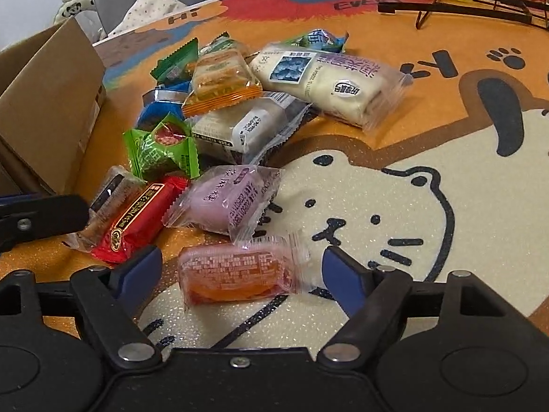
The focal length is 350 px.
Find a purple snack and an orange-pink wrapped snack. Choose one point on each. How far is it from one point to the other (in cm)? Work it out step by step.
Purple snack: at (230, 198), depth ≈ 17.3 cm
Orange-pink wrapped snack: at (237, 271), depth ≈ 15.2 cm
Gap in the image plane ≈ 3.1 cm
Depth gap = 17.3 - 15.2 = 2.1 cm
Distance = √(gap in the image plane² + depth gap²) = √(3.1² + 2.1²) = 3.7 cm
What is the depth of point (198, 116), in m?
0.231
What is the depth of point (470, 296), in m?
0.075
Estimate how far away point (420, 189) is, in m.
0.181
